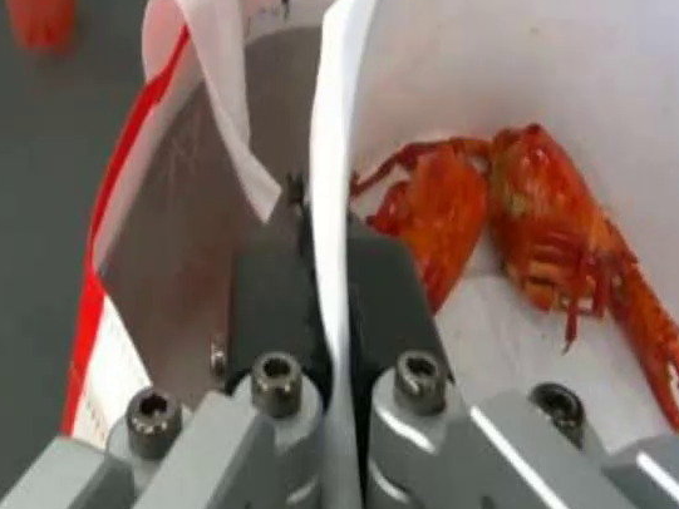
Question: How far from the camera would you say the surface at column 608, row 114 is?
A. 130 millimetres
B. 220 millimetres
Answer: B

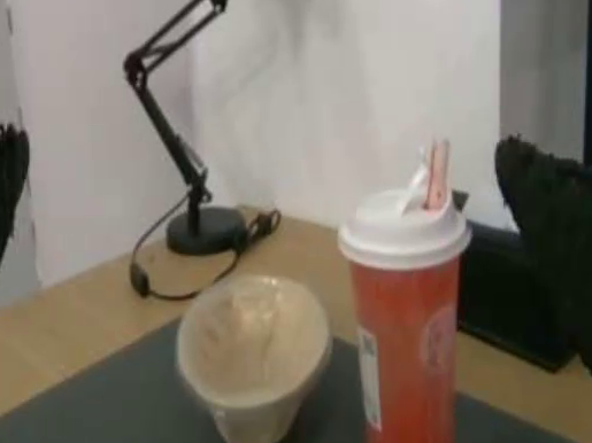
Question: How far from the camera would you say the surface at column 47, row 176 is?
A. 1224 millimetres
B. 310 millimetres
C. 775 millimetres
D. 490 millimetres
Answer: A

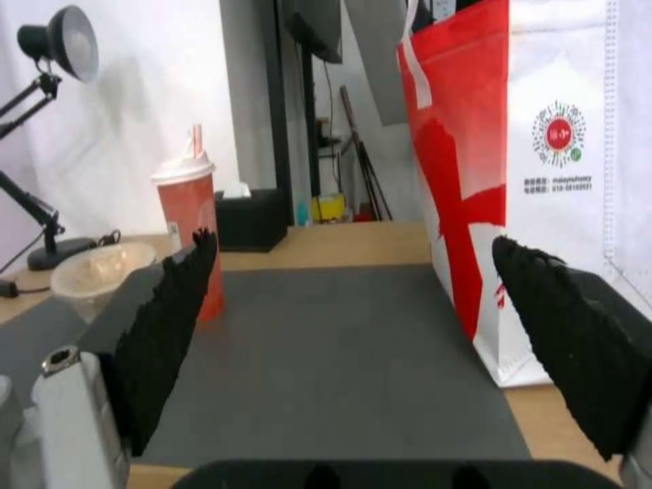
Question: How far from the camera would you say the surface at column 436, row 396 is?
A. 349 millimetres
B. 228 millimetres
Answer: A

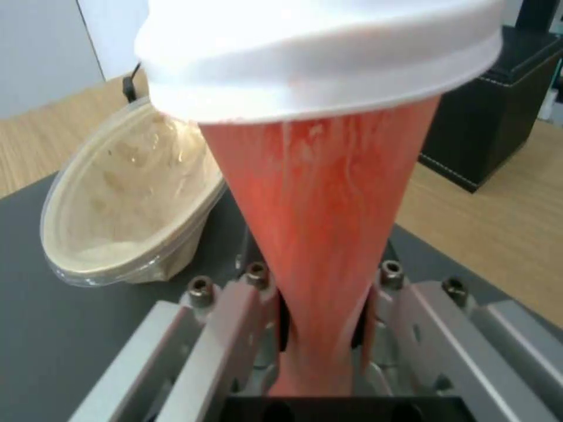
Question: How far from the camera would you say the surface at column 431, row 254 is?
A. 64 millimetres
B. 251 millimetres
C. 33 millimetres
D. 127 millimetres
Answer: B

